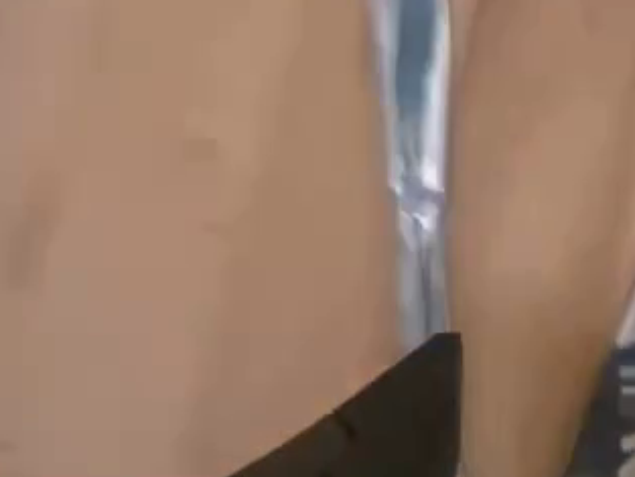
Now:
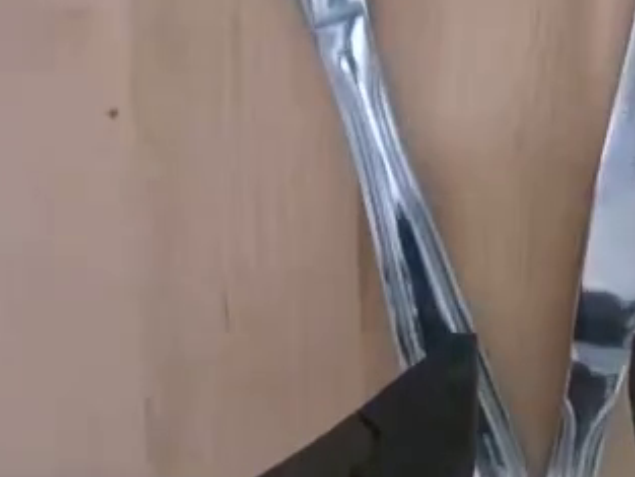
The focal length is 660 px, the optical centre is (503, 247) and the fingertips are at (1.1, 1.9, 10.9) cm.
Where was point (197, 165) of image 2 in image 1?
[271, 282]
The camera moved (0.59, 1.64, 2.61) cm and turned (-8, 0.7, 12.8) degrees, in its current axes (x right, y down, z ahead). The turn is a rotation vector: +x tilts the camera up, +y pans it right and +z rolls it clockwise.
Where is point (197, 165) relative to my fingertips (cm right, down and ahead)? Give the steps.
In image 1: (271, 282)
Lens distortion: small
With the camera's turn undone = (271, 282) rotated by (8, -0.7, -12.8) degrees = (266, 242)
Shift in y = 242 − 165 = 77 px
Pixels from centre = 242 − 247 = -5 px
Depth = (focal length × move down − pixels from centre × move ahead) ÷ shift = (660 × 1.64 − (-5) × 2.61) ÷ 77 = (1082.4 − (-13.05)) ÷ 77 = 1095.45 ÷ 77 = 14.2 cm
Right of the camera = (x − centre x) × depth ÷ focal length = (197 − 503) × 14.2 ÷ 660 = -6.6 cm
Down from the camera = (y − centre y) × depth ÷ focal length = (165 − 247) × 14.2 ÷ 660 = -1.8 cm
From the fingertips = (right, down, depth) − fingertips = (-6.6, -1.8, 14.2) − (1.1, 1.9, 10.9) = (-7.7, -3.7, 3.3) cm
Between the fingers? no
